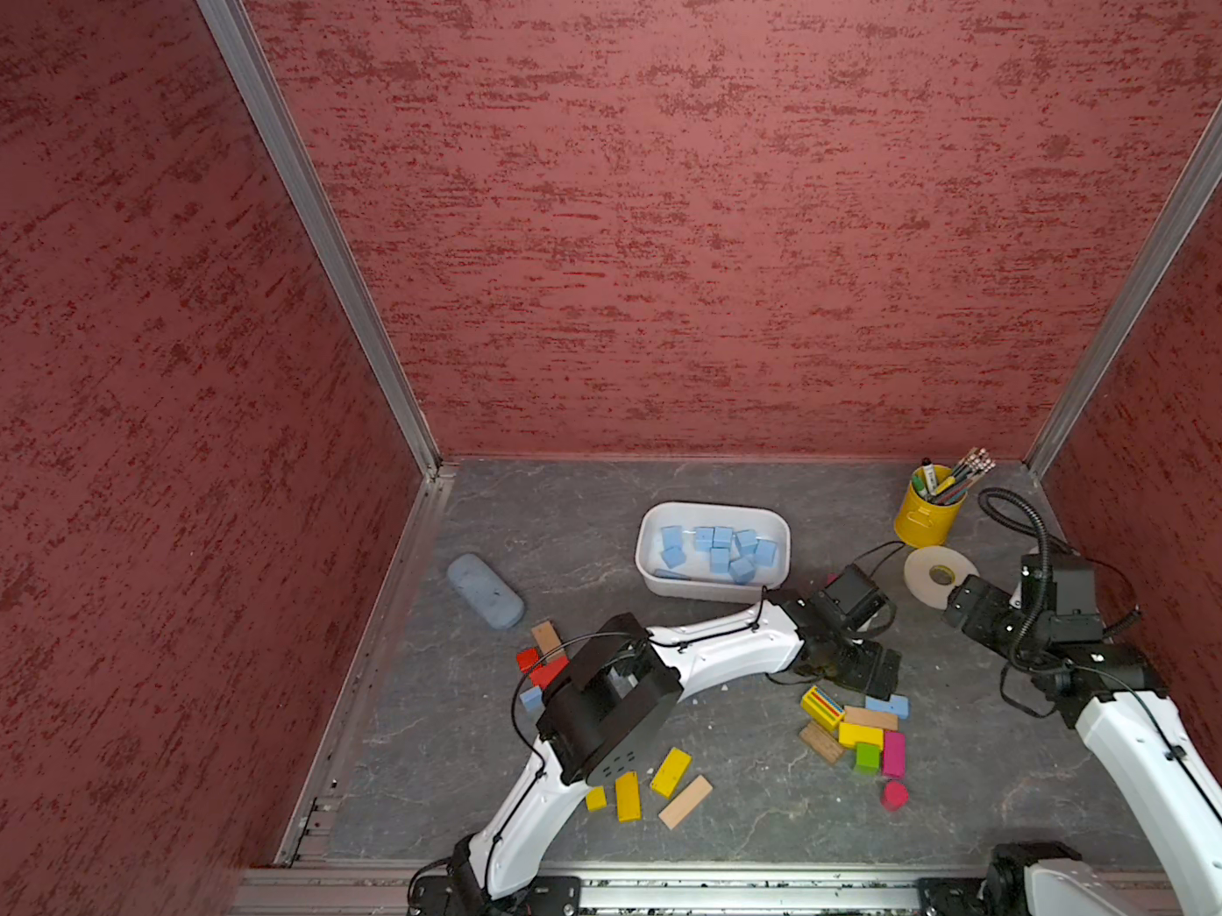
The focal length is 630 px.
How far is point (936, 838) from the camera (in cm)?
81.6
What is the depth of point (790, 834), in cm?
81.6
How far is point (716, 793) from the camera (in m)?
0.844
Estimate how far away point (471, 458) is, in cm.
124.9
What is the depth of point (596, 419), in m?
1.178
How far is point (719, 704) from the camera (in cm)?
92.7
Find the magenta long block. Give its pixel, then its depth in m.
(893, 743), 0.881 m
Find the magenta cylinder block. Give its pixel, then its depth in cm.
(894, 796), 82.8 cm
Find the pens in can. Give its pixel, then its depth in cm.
(975, 465), 99.5 cm
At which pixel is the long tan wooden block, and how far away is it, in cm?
(689, 800), 82.9 cm
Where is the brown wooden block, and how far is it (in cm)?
(826, 742), 88.0 cm
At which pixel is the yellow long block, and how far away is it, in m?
(668, 779), 0.844 m
